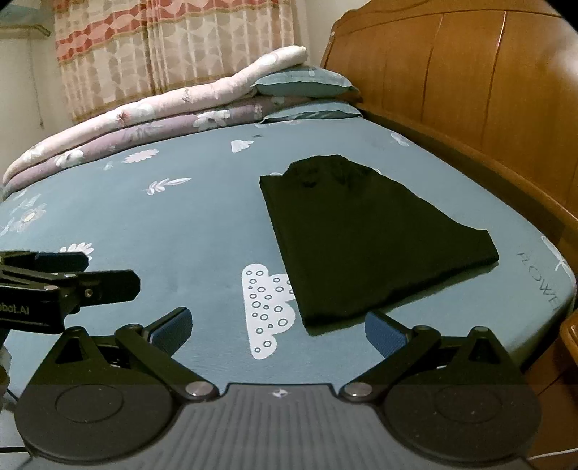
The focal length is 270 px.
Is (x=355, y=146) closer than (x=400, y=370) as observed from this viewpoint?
No

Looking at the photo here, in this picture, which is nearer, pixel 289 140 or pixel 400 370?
pixel 400 370

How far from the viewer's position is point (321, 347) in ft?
0.760

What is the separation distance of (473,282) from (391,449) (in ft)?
0.993

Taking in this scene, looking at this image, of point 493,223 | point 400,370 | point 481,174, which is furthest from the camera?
point 481,174

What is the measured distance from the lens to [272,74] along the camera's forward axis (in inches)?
35.79

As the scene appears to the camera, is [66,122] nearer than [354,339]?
No

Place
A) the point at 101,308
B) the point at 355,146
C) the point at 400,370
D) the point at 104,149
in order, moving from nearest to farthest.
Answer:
the point at 400,370 → the point at 101,308 → the point at 355,146 → the point at 104,149

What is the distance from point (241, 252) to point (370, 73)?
97.4 centimetres

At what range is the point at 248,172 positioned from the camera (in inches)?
22.46

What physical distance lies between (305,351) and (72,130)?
1.426 m

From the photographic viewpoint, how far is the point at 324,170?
42.8 cm

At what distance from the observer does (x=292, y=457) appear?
3.6cm

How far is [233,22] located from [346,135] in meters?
1.942

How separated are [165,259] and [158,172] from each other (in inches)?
15.82

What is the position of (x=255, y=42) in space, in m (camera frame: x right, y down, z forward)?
(-0.220, -1.799, 1.845)

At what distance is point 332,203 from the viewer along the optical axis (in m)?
0.373

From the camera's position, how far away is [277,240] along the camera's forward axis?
14.10 inches

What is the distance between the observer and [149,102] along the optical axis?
94.0 centimetres

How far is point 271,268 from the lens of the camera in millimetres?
322

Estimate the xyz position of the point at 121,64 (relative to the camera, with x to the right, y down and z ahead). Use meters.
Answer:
(-1.449, -1.673, 1.705)

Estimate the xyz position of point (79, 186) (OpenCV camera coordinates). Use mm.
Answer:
(-664, -206, 692)

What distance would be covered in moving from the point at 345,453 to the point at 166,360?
0.052 meters
